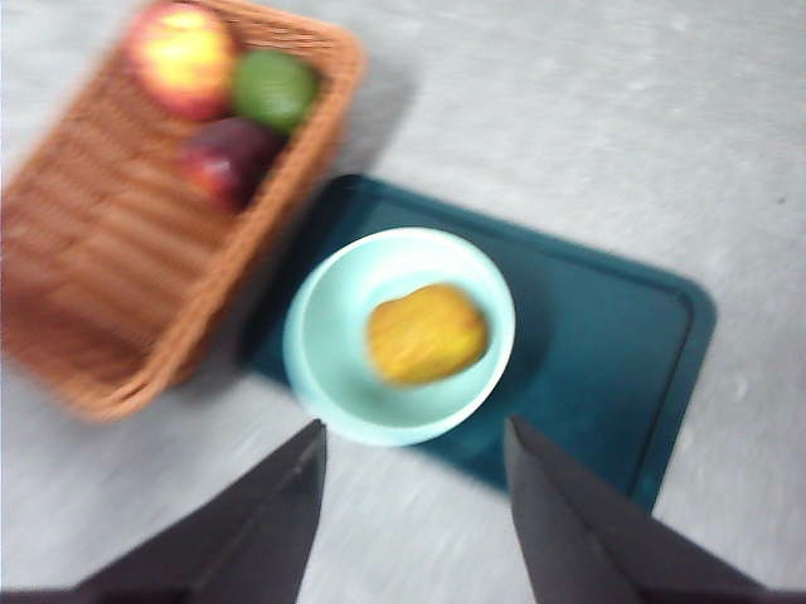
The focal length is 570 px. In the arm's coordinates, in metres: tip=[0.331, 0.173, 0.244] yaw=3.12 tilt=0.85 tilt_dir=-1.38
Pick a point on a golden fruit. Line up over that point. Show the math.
Golden fruit: at (275, 91)
Spot straight below the gripper: (504, 523)
Error right in the image ≈ -0.124 m
Error up in the image ≈ 0.257 m
Image right, in the arm's axes = (cos(yaw), sin(yaw)) = (cos(3.12), sin(3.12)) = (-1.000, 0.022)
Image up, in the arm's axes = (-sin(yaw), cos(yaw)) = (-0.022, -1.000)
Move = error right · image right + error up · image up = -0.124 · (-1.000, 0.022) + 0.257 · (-0.022, -1.000) = (0.118, -0.260) m
Target = tip + move = (0.331, 0.173) + (0.118, -0.260) = (0.449, -0.087) m
Length of the move = √(0.118² + (-0.260)²) = 0.286 m
Lined up already (within 0.02 m)? 0.286 ≥ 0.02, so no
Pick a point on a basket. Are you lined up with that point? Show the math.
Basket: at (139, 252)
Spot straight below the gripper: (504, 523)
Error right in the image ≈ -0.247 m
Error up in the image ≈ 0.184 m
Image right, in the arm's axes = (cos(yaw), sin(yaw)) = (cos(3.12), sin(3.12)) = (-1.000, 0.022)
Image up, in the arm's axes = (-sin(yaw), cos(yaw)) = (-0.022, -1.000)
Move = error right · image right + error up · image up = -0.247 · (-1.000, 0.022) + 0.184 · (-0.022, -1.000) = (0.243, -0.189) m
Target = tip + move = (0.331, 0.173) + (0.243, -0.189) = (0.574, -0.016) m
Length of the move = √(0.243² + (-0.189)²) = 0.308 m
Lined up (within 0.02 m)? 0.308 ≥ 0.02, so no
